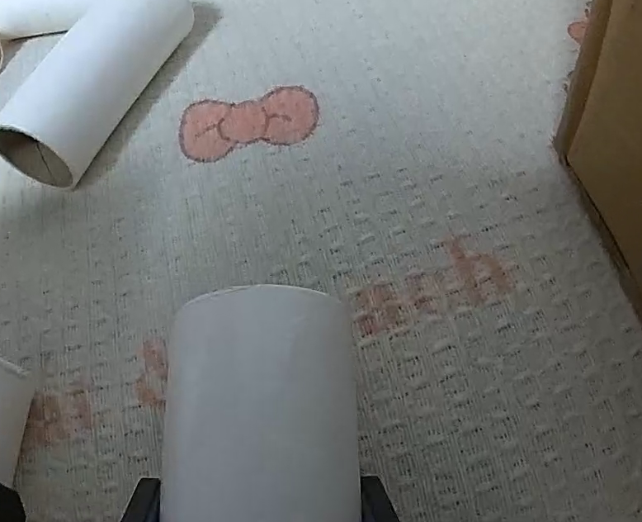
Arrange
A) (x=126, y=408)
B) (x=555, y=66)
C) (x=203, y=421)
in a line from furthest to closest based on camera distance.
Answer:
(x=555, y=66)
(x=126, y=408)
(x=203, y=421)

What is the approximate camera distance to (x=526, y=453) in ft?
0.387

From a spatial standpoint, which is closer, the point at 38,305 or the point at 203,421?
the point at 203,421

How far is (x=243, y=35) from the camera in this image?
0.231 metres

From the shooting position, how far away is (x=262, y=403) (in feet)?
0.320

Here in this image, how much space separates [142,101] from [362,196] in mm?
117

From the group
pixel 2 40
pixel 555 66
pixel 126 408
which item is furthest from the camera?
pixel 2 40

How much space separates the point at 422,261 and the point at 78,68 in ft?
0.509

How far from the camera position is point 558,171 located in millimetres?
163

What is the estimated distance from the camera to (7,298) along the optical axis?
167 millimetres

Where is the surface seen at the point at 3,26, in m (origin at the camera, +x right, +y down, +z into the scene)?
(-0.192, -0.163, 0.255)

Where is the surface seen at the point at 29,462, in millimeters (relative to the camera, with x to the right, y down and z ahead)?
(-93, 62, 133)

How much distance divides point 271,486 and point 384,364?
5.7cm

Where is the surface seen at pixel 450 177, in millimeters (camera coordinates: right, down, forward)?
(44, -29, 167)

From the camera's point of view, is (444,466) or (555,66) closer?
(444,466)

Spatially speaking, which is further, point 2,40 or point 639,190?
point 2,40

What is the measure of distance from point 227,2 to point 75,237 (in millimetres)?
161

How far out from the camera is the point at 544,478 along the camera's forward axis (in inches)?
4.46

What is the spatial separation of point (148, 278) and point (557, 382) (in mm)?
131

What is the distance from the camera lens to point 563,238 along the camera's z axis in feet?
0.489

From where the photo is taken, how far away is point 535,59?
7.75 inches

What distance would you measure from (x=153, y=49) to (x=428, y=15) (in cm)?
12.8

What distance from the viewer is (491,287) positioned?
14.4 centimetres
